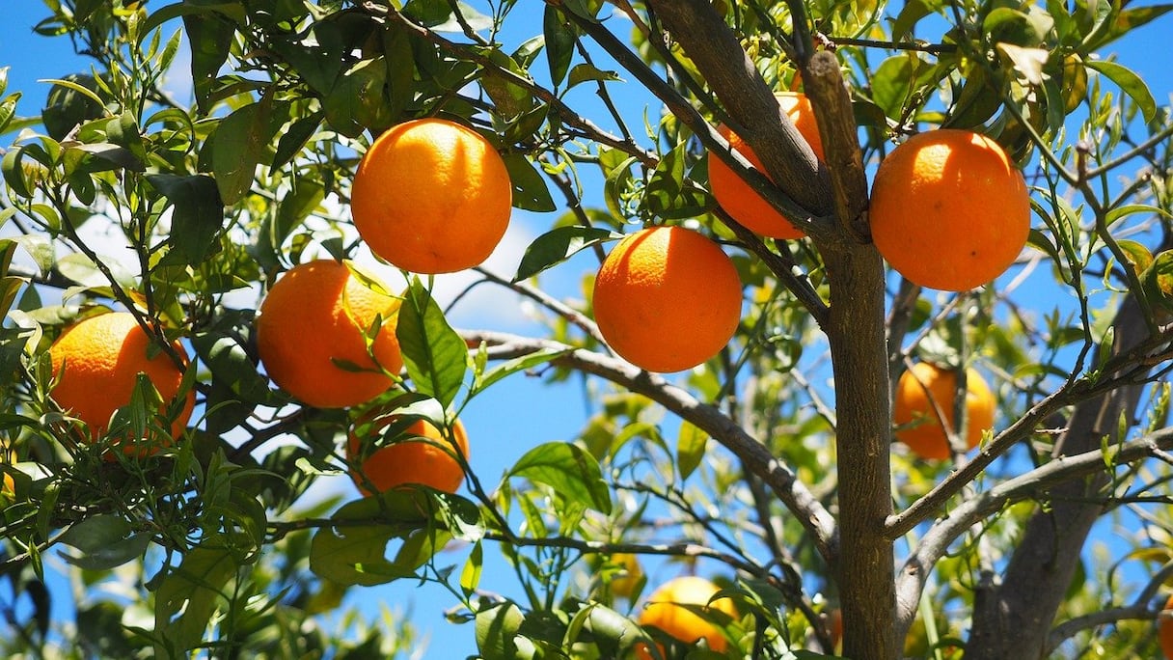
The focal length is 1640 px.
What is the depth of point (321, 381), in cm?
86.1
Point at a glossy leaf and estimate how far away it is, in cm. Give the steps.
Pixel: (565, 474)
Opposite edges: (525, 454), (610, 496)
Apparent size = √((610 - 525)² + (496 - 454)²) = 95 px
Actual size ≈ 5.3 cm
Depth = focal length · actual size / apparent size = 1640 · 5.3 / 95 = 91.5 cm
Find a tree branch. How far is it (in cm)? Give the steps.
Pixel: (694, 415)
Opposite edges: (461, 334), (834, 520)
Apparent size = √((834 - 461)² + (520 - 334)²) = 417 px
Actual size ≈ 24.4 cm
Depth = focal length · actual size / apparent size = 1640 · 24.4 / 417 = 96.0 cm
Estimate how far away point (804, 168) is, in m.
0.736
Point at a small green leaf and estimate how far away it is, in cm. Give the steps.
Pixel: (373, 536)
Opposite edges: (310, 563), (433, 519)
Apparent size = √((433 - 310)² + (563 - 519)²) = 131 px
Actual size ≈ 7.1 cm
Depth = focal length · actual size / apparent size = 1640 · 7.1 / 131 = 88.9 cm
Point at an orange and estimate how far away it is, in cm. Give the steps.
Pixel: (949, 209)
Opposite edges: (897, 147), (1002, 272)
Apparent size = √((1002 - 897)² + (272 - 147)²) = 163 px
Actual size ≈ 7.0 cm
Depth = focal length · actual size / apparent size = 1640 · 7.0 / 163 = 70.4 cm
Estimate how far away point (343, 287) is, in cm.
87.2
